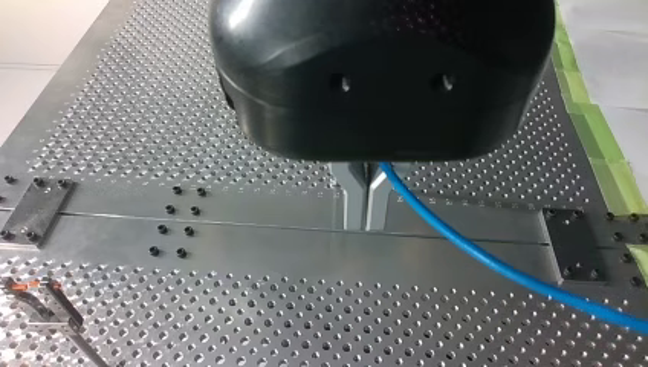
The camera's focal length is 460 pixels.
What's the depth of the spot at pixel (578, 139) in this frame? Report lengths in centimetres. -> 65.1
Which of the spot at pixel (173, 106) and the spot at pixel (289, 213) is at the greater distance from the camera? -> spot at pixel (173, 106)
Please tell me the depth of the spot at pixel (207, 294) as seen from the camera. Report lengths in centimetres. -> 48.7
How far into the scene is the spot at pixel (184, 74), counting from the camera? Report lengths in centimetres. -> 73.4
Distance of the spot at pixel (184, 74) relative to the spot at pixel (207, 294)? Report lengths in centimetres. -> 39.9
How distant is the spot at pixel (173, 106) from the spot at pixel (578, 139)? Report lengths in centimetres. -> 58.0
Find the depth of the spot at pixel (86, 144). Report lengths in centimetres. -> 62.8
